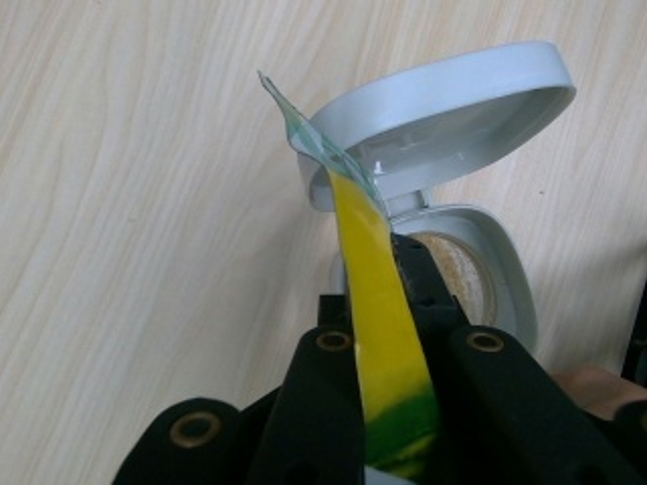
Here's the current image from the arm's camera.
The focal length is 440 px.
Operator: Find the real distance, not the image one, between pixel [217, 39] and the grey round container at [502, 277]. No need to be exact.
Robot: Just about 22 centimetres.
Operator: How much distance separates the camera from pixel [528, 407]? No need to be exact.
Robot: I'd say 6 centimetres.
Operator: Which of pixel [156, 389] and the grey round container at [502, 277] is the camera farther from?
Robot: That's pixel [156, 389].
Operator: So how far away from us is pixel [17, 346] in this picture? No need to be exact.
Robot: Close to 26 centimetres.
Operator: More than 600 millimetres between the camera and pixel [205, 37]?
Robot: No.
